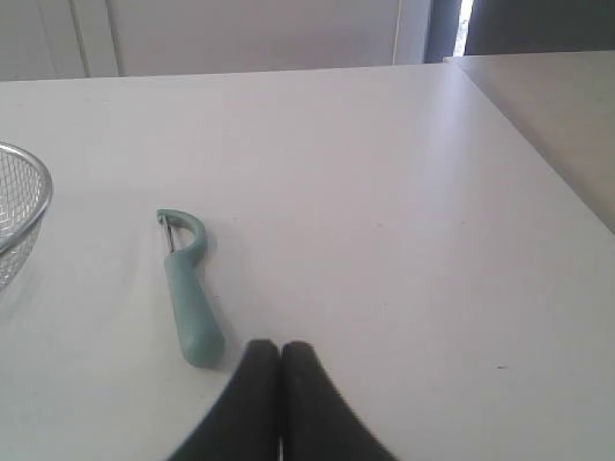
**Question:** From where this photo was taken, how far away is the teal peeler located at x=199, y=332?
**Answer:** 314 millimeters

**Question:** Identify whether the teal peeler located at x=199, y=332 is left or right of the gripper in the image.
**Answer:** left

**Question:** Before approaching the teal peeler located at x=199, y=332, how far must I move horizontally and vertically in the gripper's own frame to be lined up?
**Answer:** left by 39 millimeters, down by 88 millimeters

